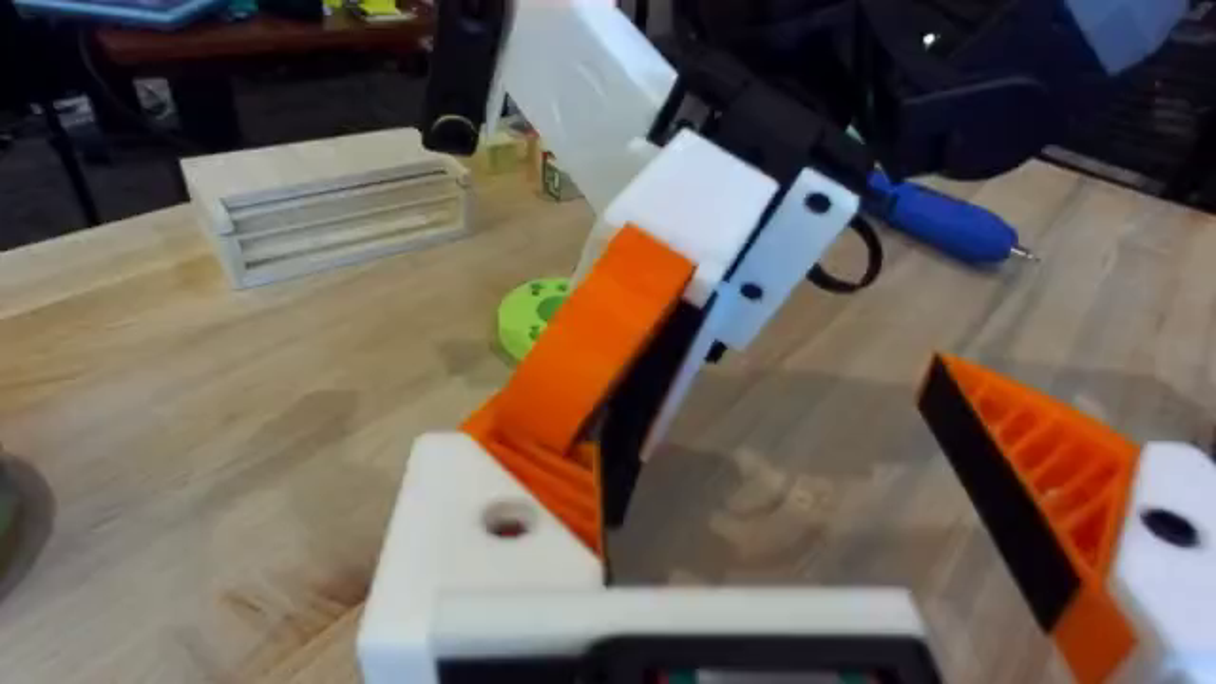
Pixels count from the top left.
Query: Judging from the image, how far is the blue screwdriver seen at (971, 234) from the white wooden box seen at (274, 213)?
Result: It comes to 55.8 cm.
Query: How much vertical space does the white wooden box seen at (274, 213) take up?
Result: It stands 5.4 cm high.
